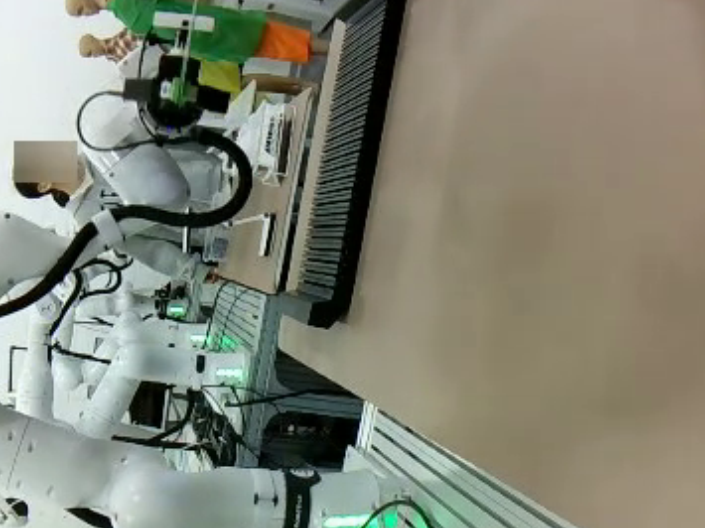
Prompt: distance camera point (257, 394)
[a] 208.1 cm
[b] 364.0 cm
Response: a

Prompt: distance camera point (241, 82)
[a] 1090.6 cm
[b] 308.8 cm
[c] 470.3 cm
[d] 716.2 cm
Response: c

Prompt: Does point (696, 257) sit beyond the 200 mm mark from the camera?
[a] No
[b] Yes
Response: b

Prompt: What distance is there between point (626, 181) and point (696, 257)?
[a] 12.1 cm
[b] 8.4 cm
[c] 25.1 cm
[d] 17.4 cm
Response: b

